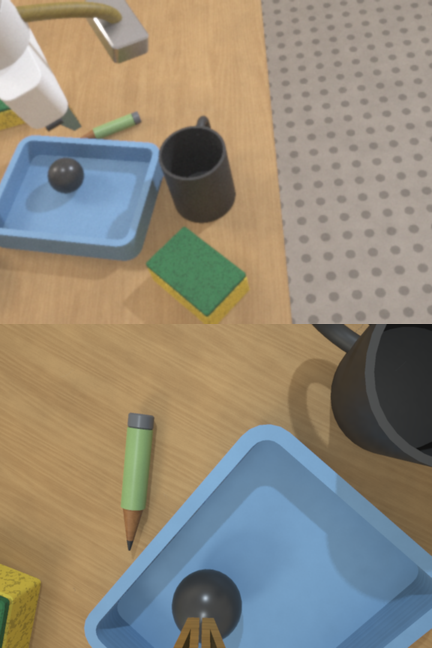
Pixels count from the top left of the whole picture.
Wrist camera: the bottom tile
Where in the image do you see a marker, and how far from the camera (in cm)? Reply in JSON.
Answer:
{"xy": [136, 472], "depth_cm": 21.2}

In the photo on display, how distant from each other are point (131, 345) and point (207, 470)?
93mm

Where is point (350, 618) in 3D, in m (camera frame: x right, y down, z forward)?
(0.085, 0.084, 0.214)

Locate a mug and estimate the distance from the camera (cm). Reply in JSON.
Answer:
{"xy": [393, 389], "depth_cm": 18.8}

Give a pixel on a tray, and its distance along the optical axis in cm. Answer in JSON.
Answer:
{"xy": [277, 559], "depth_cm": 21.7}

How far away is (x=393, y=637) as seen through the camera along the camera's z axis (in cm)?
18.3

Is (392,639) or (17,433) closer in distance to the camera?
(392,639)

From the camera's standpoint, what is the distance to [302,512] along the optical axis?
20.9 cm

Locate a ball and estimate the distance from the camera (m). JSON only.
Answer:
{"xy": [207, 600], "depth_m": 0.188}

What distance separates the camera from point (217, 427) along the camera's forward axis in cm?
21.4

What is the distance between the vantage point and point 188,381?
0.213 metres

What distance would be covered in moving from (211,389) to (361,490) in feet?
0.361

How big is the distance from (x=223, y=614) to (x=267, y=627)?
53 millimetres

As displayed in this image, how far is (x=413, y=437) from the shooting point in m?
0.190

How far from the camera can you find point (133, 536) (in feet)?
0.744

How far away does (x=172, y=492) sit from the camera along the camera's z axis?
0.226 m

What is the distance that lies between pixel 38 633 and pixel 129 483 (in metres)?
0.152

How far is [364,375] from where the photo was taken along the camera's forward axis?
0.117 m

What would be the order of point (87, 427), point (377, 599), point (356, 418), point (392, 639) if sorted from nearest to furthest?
point (356, 418)
point (392, 639)
point (377, 599)
point (87, 427)

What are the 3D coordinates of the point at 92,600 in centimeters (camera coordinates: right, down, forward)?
(-9.1, 8.4, 25.1)

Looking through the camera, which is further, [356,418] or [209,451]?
[209,451]
